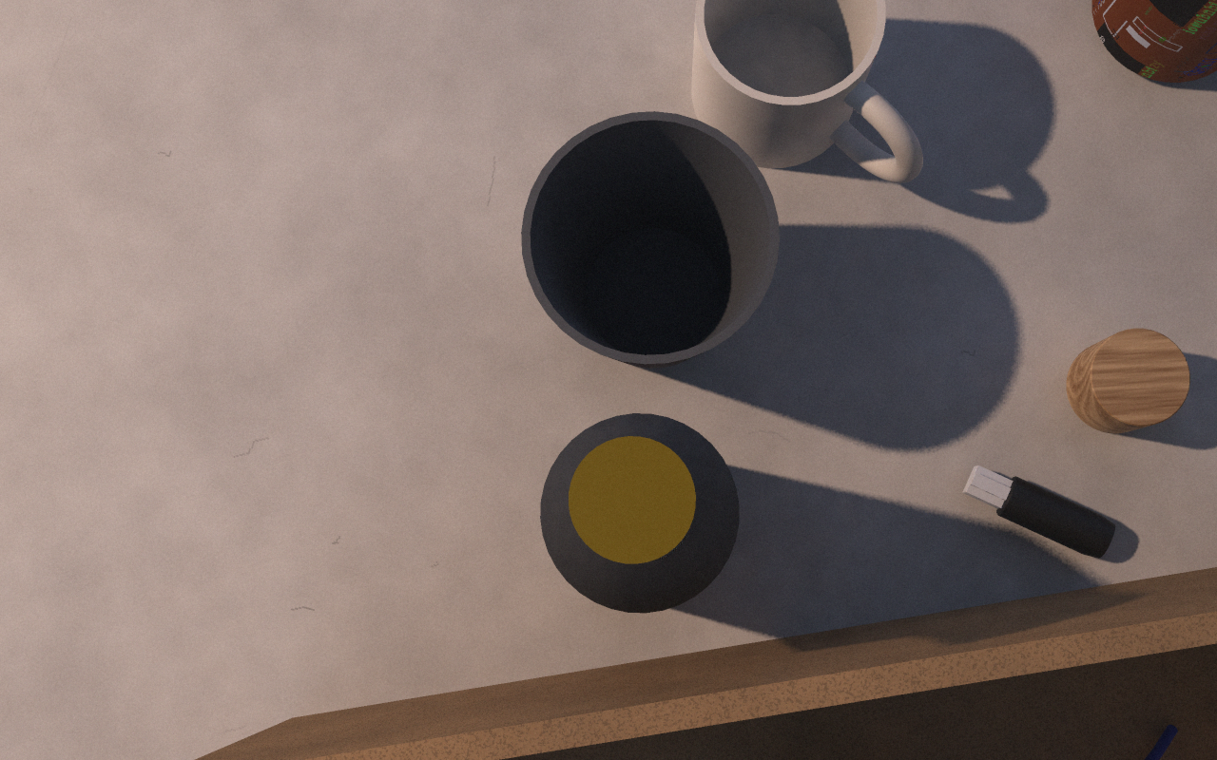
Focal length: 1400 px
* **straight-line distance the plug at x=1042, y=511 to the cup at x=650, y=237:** 19 centimeters
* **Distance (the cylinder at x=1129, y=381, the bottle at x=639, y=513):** 27 centimeters
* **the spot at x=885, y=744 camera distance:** 54 centimeters
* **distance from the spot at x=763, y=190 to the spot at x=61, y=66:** 32 centimeters
